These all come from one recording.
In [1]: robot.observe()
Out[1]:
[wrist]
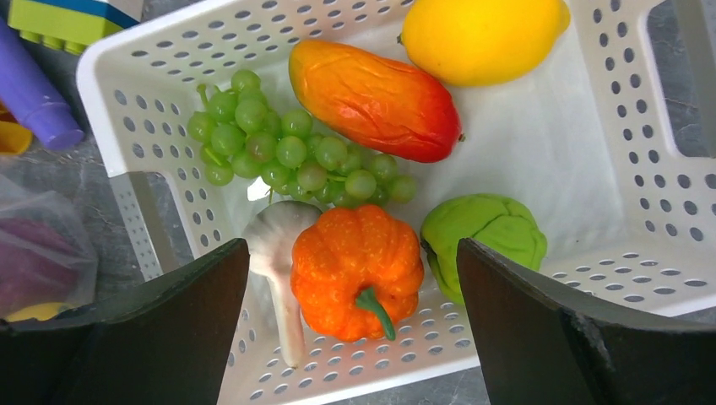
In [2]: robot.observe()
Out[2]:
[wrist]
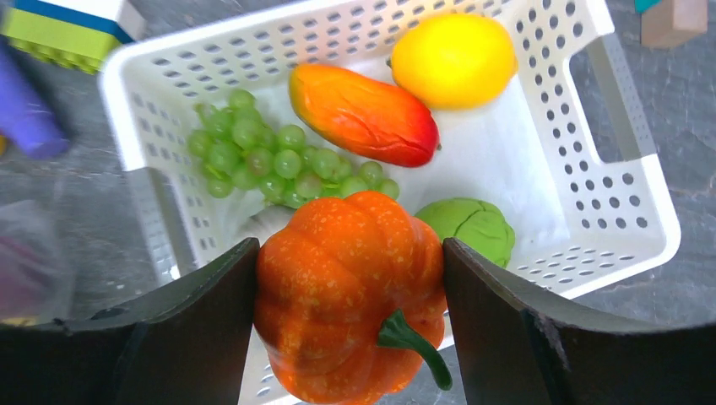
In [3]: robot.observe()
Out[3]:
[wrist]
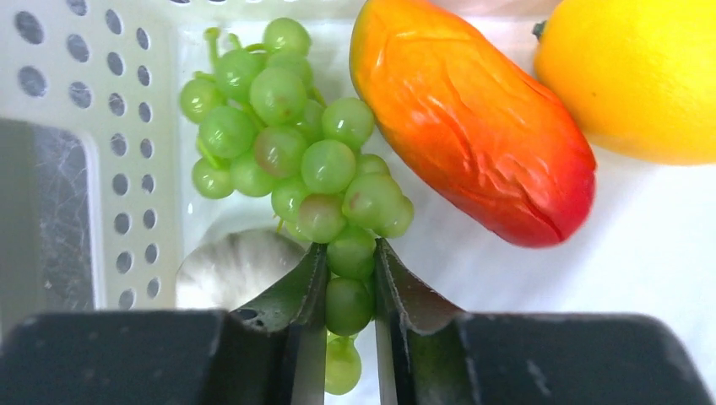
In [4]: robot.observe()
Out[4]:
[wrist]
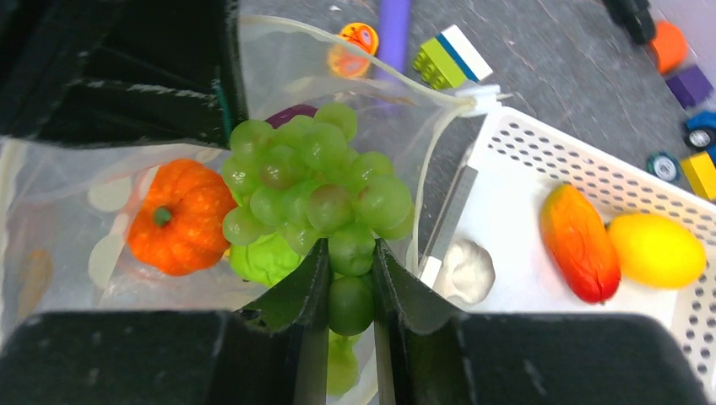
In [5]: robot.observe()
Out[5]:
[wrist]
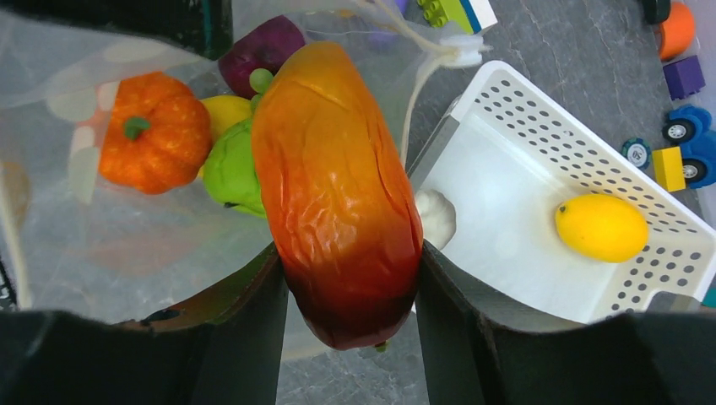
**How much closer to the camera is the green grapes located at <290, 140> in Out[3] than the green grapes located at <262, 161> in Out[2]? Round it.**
11 cm

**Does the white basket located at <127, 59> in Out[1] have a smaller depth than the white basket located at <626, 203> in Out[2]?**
yes

